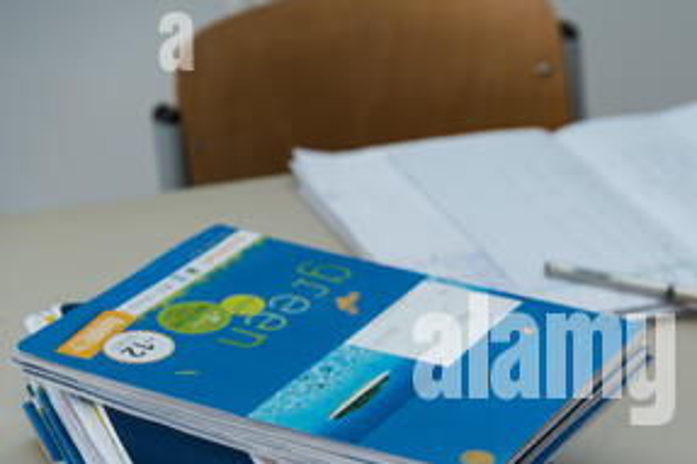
As the crow flies, the notebook with blue cover located at <326, 363> to the stack of exercise books located at <316, 460> is 77mm.
